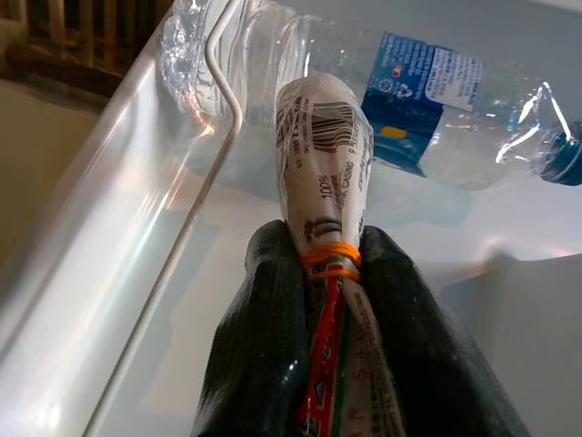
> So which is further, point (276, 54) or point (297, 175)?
Point (276, 54)
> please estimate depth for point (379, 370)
6.1 cm
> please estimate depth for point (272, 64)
17.8 cm
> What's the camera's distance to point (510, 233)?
21.4 cm
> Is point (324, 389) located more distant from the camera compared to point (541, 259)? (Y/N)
N
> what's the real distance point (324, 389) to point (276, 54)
15.7 cm
